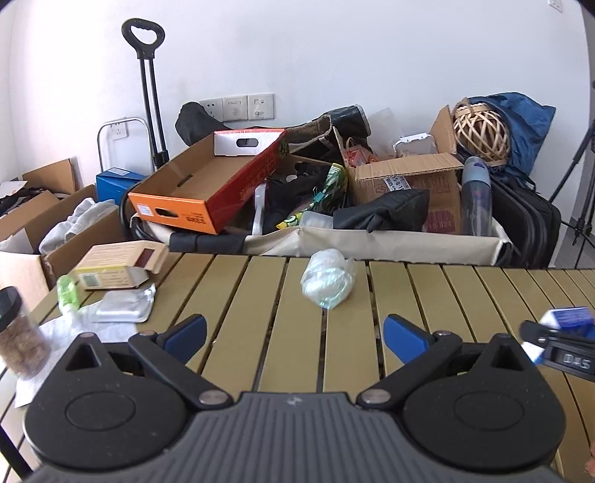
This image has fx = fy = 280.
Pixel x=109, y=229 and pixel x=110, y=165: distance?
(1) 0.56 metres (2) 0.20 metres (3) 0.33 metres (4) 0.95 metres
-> 1
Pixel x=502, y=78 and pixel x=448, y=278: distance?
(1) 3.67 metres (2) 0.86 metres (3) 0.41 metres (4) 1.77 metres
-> 2
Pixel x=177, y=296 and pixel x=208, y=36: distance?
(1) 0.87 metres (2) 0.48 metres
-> 1
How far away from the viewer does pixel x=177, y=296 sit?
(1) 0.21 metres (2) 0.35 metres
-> 2
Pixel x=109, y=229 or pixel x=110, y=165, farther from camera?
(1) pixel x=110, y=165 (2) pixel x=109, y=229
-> 1
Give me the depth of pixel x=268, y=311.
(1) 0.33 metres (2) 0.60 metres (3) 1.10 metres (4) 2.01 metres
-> 1
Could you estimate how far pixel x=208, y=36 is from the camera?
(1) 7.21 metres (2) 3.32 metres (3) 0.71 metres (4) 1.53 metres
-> 3
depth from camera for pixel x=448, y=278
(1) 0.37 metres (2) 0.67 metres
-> 1
